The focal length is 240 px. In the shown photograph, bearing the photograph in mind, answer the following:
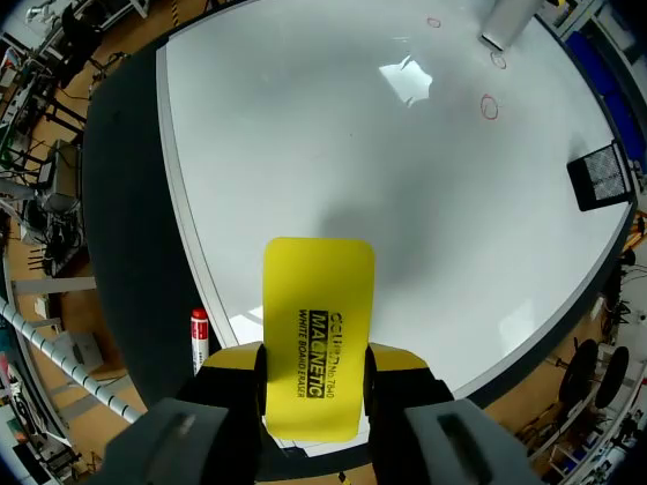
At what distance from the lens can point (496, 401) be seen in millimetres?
185

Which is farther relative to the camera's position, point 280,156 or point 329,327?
point 280,156

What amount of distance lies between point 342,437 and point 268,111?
254 millimetres

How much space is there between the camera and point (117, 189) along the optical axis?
0.203m

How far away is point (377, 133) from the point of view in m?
0.200

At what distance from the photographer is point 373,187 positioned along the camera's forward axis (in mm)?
197

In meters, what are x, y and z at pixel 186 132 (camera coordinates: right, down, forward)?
(-0.140, -0.114, 0.204)

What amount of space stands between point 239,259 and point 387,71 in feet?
0.789

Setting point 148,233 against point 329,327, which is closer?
point 329,327

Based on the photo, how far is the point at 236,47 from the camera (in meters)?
0.210

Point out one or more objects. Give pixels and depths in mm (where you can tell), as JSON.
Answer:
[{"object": "yellow eraser", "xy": [318, 333], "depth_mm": 93}, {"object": "probe", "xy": [512, 10]}]

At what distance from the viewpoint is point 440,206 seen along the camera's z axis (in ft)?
0.643

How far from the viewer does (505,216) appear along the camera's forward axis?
195mm

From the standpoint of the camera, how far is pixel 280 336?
0.094 metres

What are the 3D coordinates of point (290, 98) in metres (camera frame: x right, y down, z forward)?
(-0.031, -0.138, 0.204)

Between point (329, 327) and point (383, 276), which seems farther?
point (383, 276)

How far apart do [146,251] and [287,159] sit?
16.8 centimetres

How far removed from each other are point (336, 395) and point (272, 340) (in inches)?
1.51
